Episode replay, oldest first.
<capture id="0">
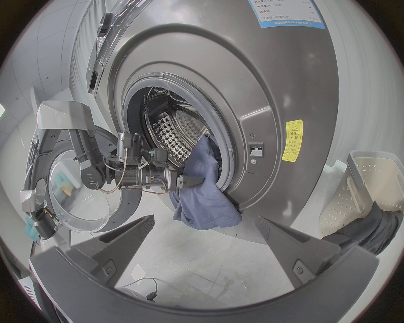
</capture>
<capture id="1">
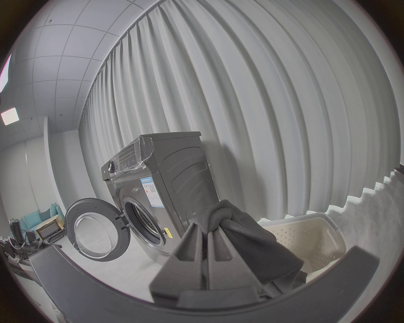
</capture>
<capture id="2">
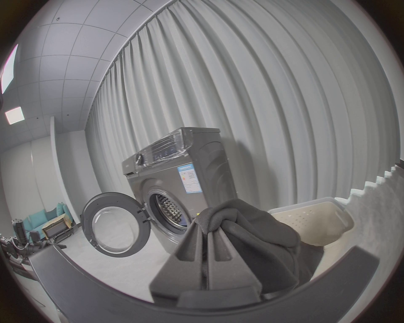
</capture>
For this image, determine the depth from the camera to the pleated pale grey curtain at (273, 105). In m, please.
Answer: 0.613 metres
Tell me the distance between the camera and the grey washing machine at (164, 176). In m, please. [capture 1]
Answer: 0.352 metres
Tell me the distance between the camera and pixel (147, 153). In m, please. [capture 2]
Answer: 0.479 metres
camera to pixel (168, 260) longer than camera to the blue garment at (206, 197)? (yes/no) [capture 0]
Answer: yes
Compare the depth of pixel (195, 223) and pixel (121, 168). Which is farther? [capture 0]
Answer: pixel (195, 223)
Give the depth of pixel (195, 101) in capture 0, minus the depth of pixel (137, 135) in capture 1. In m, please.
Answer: -0.968 metres
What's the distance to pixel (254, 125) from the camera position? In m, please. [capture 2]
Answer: 0.754 metres
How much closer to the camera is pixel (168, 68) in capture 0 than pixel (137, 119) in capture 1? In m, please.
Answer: 0.964 metres
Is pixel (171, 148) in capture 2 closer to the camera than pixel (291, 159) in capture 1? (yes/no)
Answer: yes
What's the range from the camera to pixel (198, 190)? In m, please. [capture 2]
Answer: 0.395 metres
